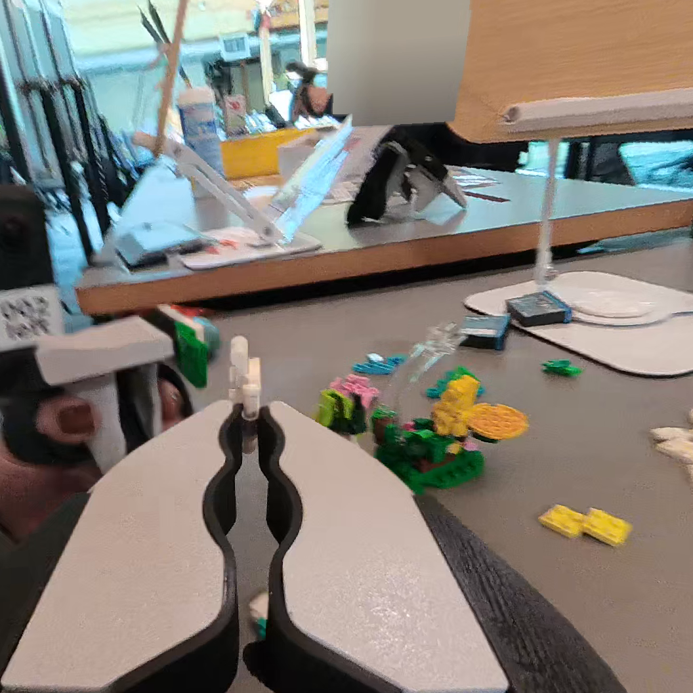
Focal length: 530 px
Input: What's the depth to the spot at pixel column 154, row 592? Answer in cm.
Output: 6.7 cm.
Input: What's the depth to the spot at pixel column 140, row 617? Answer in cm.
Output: 6.3 cm.
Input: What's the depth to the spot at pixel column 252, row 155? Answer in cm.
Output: 161.7 cm.
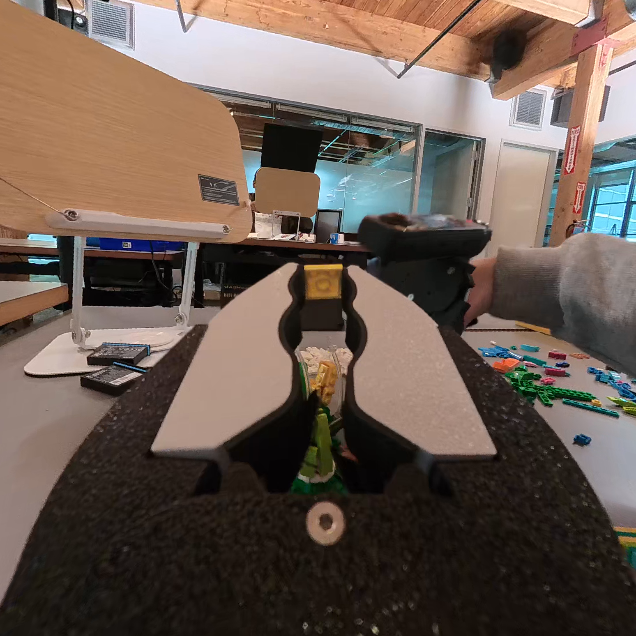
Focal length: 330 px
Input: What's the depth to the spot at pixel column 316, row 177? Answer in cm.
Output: 172.2 cm.
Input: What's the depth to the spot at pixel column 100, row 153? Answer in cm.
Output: 36.7 cm.
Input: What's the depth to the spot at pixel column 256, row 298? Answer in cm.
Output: 10.6 cm.
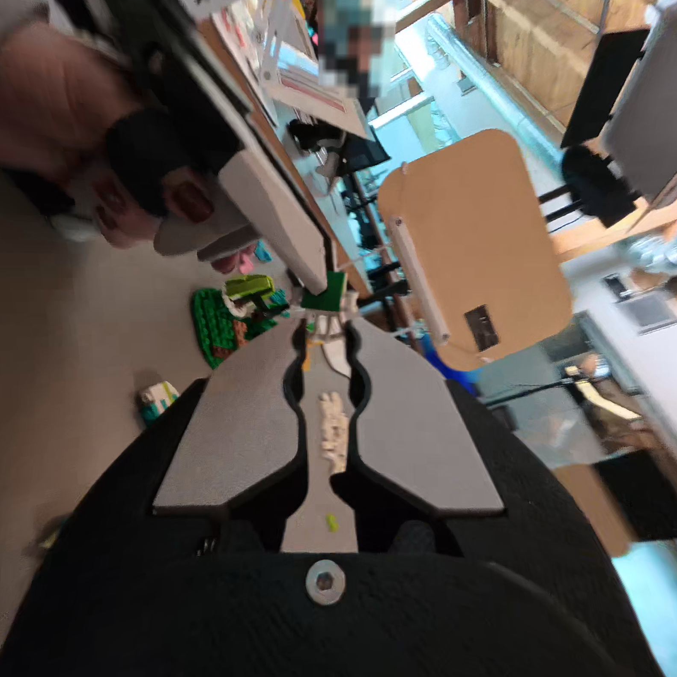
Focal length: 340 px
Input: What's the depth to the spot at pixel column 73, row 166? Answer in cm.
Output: 14.6 cm.
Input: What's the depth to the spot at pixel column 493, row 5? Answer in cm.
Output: 499.6 cm.
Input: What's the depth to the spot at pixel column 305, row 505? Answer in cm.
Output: 29.8 cm.
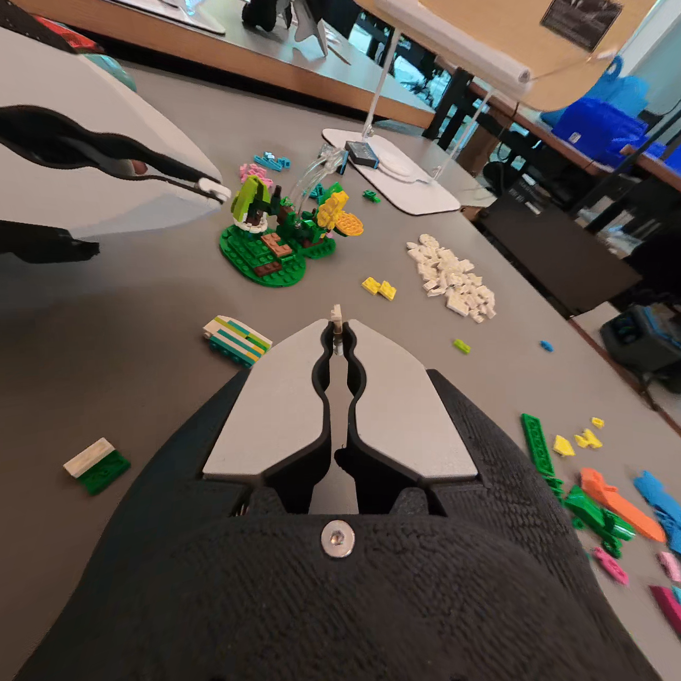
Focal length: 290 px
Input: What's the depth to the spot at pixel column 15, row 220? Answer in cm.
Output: 10.2 cm.
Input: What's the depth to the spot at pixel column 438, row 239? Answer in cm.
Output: 39.4 cm.
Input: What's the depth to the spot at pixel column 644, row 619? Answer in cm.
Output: 18.3 cm.
